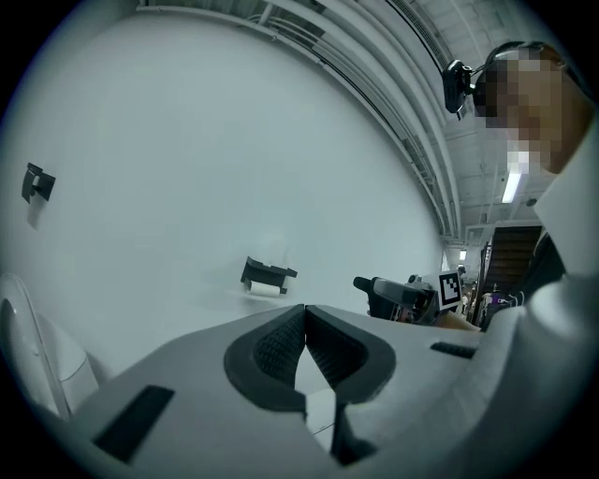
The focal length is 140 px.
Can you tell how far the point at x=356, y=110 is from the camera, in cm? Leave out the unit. 90.4
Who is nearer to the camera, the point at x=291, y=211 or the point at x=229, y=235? point at x=229, y=235
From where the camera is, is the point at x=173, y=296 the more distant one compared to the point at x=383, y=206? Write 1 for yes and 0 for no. 0
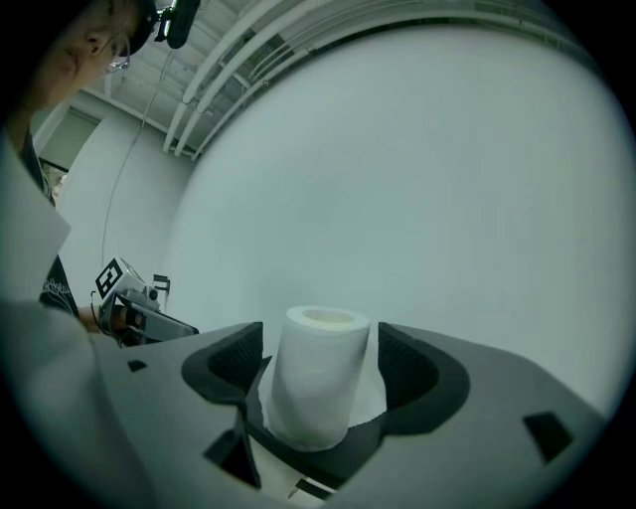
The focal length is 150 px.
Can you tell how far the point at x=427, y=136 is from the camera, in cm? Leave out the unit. 14.5
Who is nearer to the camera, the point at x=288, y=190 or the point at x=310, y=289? point at x=310, y=289
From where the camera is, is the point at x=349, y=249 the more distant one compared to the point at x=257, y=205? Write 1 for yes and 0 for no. 0
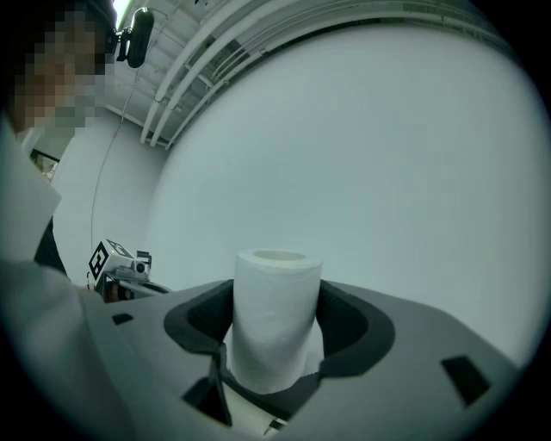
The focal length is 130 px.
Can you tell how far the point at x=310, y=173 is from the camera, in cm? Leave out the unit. 20.3
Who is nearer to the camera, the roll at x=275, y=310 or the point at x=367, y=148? roll at x=275, y=310
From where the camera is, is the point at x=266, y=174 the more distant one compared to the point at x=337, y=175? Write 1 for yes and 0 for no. 1
